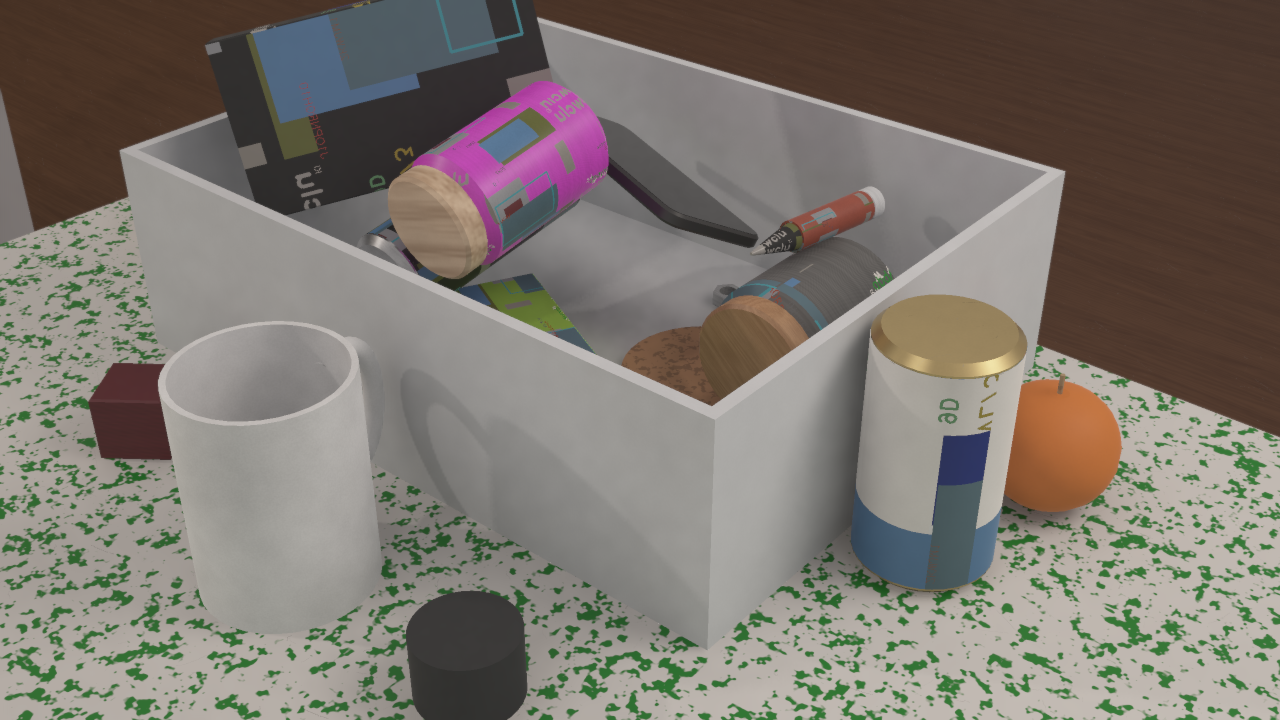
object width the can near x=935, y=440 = 6 cm
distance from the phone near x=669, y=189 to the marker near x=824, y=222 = 9 cm
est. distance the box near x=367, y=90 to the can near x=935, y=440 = 36 cm
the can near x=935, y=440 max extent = 13 cm
